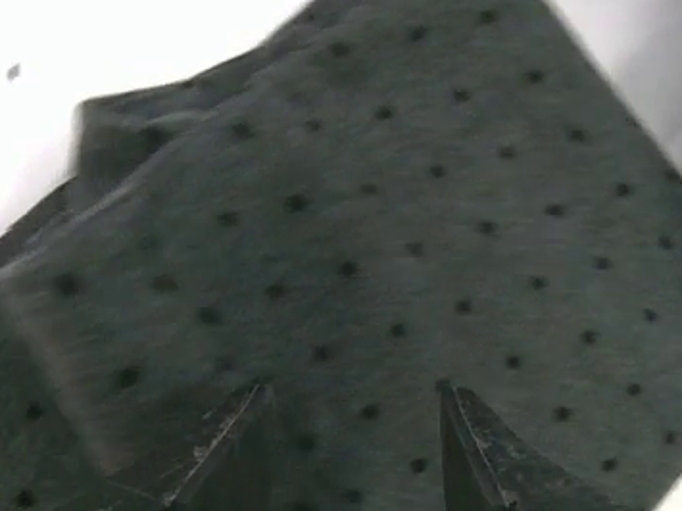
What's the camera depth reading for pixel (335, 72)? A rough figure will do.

About 20 cm

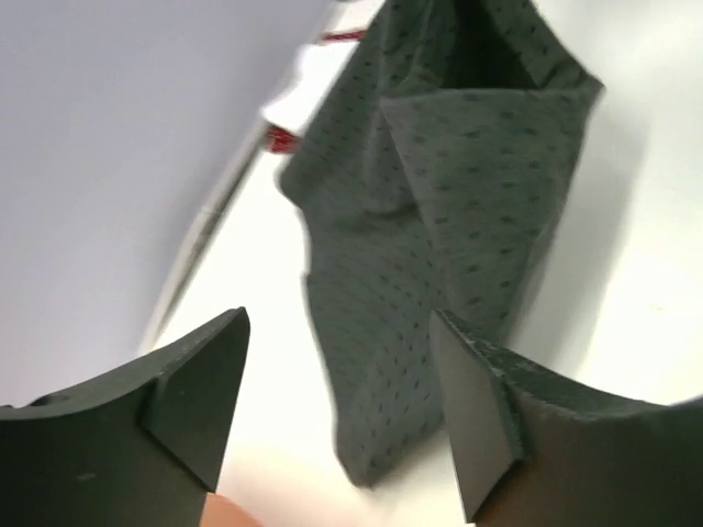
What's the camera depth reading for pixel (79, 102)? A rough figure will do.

About 61 cm

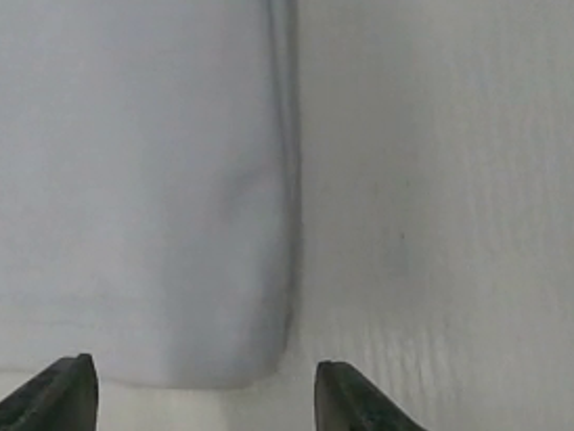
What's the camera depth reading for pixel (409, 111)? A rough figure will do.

About 17 cm

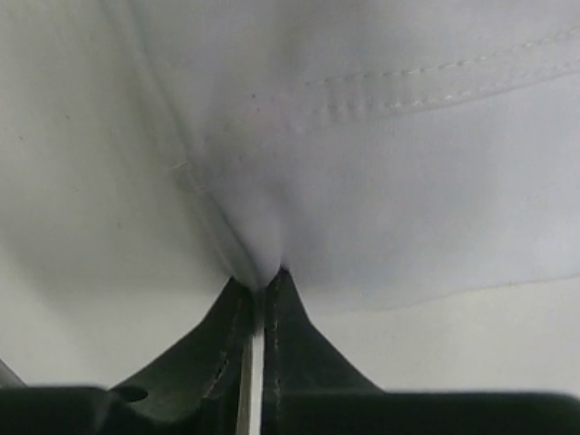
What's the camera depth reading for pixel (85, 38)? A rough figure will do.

About 10 cm

